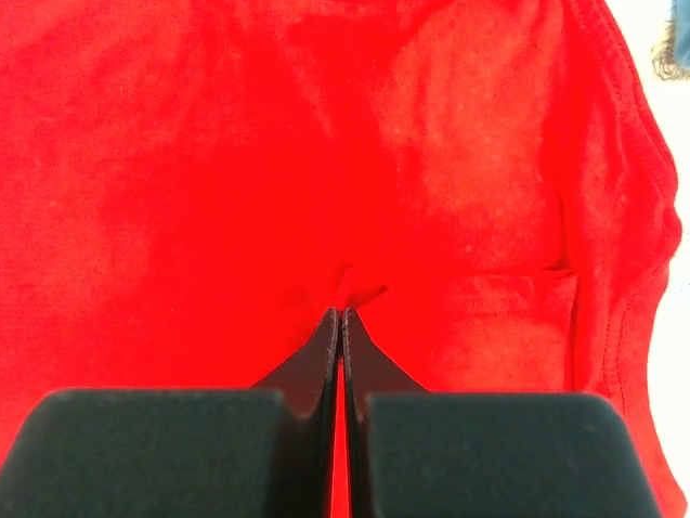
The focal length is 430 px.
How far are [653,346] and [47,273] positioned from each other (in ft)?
0.997

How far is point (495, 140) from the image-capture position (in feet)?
0.633

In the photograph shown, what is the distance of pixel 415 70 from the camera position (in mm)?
188

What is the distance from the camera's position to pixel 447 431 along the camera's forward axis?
0.032 m

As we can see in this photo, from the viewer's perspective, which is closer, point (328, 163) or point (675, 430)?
point (328, 163)

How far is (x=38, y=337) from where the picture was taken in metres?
0.208

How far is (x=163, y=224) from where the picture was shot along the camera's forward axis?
0.199 meters

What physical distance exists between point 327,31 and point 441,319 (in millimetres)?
140

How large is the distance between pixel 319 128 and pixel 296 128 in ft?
0.034

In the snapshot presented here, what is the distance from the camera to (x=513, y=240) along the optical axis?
19.8 cm

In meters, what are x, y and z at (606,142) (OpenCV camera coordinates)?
(0.109, -0.049, 0.176)

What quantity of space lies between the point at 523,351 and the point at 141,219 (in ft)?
0.635

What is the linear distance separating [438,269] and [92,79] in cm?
17.8

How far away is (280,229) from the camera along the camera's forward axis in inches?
7.87

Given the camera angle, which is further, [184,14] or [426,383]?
[426,383]

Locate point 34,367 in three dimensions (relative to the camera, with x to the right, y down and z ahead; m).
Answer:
(-0.156, 0.055, 0.211)

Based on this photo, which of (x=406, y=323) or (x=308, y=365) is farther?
(x=406, y=323)

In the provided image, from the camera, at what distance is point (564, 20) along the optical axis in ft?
0.590

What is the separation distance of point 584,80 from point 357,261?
0.408ft

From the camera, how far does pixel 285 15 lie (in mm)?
183

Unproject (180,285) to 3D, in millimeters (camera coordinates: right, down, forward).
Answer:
(-79, 13, 204)

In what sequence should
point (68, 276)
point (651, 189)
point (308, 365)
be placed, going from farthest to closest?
1. point (68, 276)
2. point (651, 189)
3. point (308, 365)

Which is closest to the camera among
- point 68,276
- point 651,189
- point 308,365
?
point 308,365
